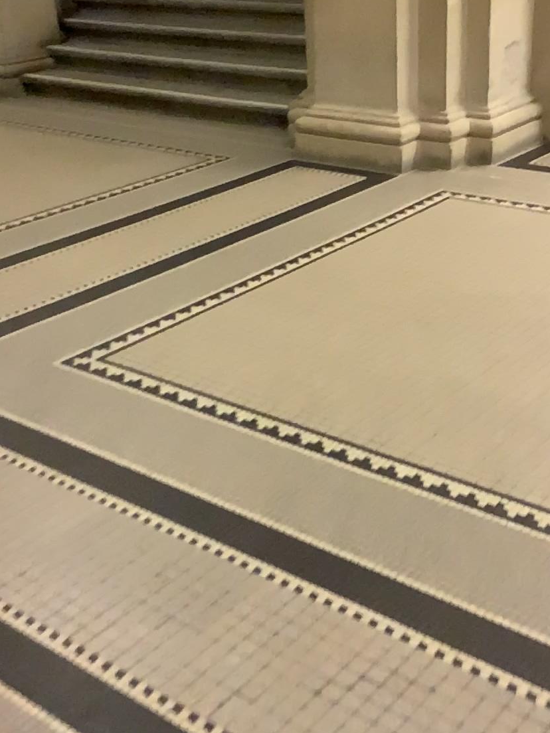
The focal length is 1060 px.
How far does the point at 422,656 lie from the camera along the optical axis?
214 cm

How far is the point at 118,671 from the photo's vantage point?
2154 millimetres

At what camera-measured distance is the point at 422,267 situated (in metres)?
4.17

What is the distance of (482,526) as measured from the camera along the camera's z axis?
99.8 inches

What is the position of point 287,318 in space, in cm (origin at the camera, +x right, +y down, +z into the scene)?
(5, -17, 376)

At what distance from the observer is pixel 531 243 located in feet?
14.4

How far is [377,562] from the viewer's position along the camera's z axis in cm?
244

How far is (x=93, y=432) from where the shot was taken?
308 cm

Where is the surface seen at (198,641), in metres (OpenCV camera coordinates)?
(-0.16, 0.57, 2.22)

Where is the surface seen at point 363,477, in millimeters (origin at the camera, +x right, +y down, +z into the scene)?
(229, 288, 2773)

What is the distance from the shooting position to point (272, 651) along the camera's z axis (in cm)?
218

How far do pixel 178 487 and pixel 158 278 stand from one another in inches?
63.1

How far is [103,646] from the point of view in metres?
2.23
